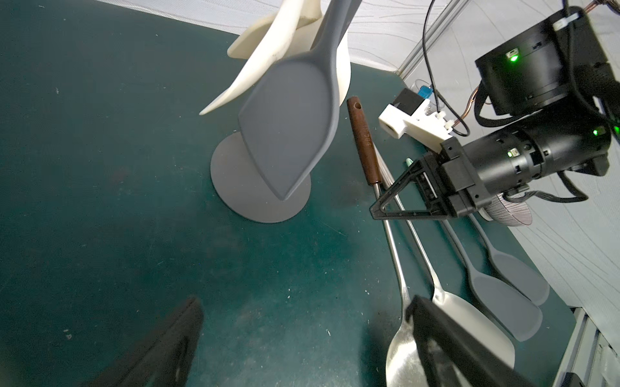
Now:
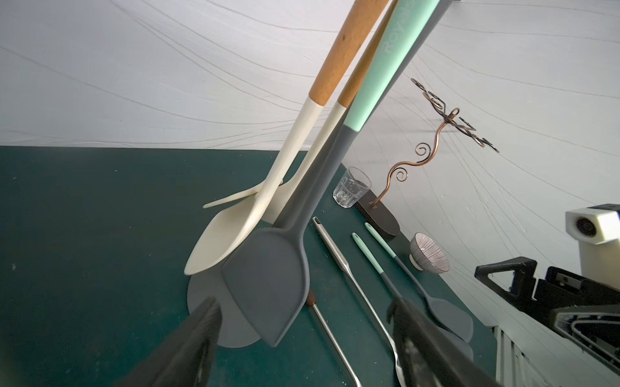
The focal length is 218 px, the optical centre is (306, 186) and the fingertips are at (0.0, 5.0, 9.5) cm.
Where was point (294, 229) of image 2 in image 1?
[322, 47]
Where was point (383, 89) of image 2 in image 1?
out of view
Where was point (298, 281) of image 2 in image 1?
[323, 120]
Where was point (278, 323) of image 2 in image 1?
[293, 171]
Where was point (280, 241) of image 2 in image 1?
[307, 64]
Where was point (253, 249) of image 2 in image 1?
[273, 82]
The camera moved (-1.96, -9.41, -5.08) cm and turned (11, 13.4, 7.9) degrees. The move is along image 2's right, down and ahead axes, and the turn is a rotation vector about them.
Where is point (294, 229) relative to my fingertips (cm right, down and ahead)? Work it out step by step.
In image 1: (322, 47)
Lens distortion: small
Corrected for the turn = (322, 47) rotated by (-11, -13.4, -7.9) degrees = (256, 101)
Disparity in y = 101 - 229 = -128 px
Pixels from centre = 101 - 186 = -85 px
Depth = (focal length · move down - pixels from centre · move ahead) / disparity = (218 · (-9.41) - (-85) · (-5.08)) / (-128) = (-2051.38 - 431.8) / (-128) = -2483.18 / (-128) = 19.4 cm
Right of the camera ≈ -1.1 cm
Down from the camera ≈ 3.6 cm
From the fingertips = (right, down, depth) - fingertips = (-1.1, 3.6, 19.4) - (0.0, 5.0, 9.5) = (-1.1, -1.4, 9.9) cm
Would the fingertips close on that exact spot? no
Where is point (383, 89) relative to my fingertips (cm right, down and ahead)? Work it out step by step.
In image 1: out of view, so can't triangulate
Depth ≈ 12.9 cm
Right of the camera ≈ 4.6 cm
Down from the camera ≈ -5.4 cm
From the fingertips = (right, down, depth) - fingertips = (4.6, -5.4, 12.9) - (0.0, 5.0, 9.5) = (4.6, -10.4, 3.4) cm
Would the fingertips close on that exact spot? no
